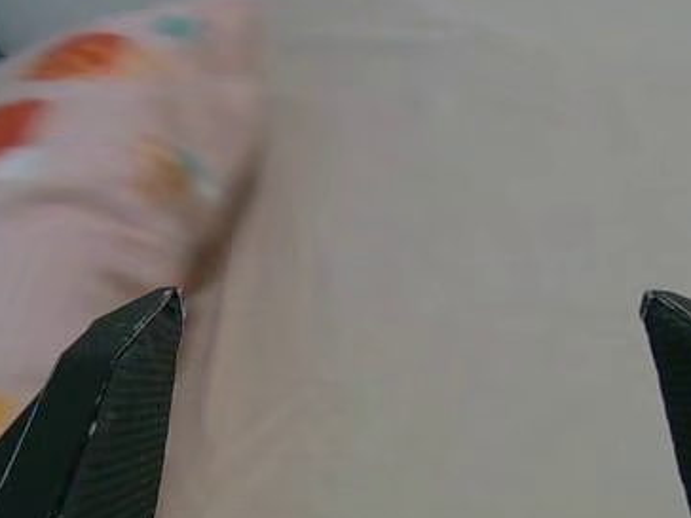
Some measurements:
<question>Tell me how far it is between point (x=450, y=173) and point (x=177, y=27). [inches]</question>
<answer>about 8.2in</answer>
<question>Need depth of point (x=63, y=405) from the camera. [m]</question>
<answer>about 0.082m</answer>
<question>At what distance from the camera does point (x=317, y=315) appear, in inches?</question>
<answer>about 16.9in</answer>
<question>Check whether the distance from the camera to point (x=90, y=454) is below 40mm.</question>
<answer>no</answer>
